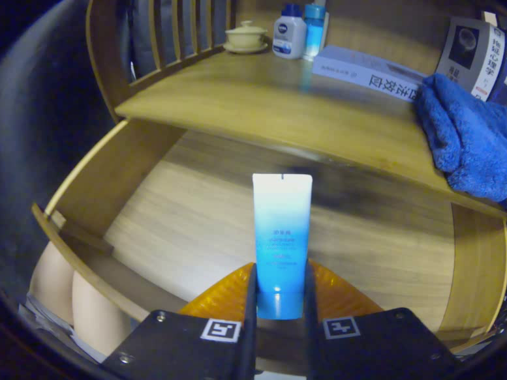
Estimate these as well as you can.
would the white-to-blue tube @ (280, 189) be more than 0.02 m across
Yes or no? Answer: Yes.
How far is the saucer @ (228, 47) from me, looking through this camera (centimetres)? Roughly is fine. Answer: 31 cm.
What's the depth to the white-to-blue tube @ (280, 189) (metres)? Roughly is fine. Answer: 0.12 m.
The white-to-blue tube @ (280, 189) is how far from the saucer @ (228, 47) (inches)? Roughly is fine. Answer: 15 in.
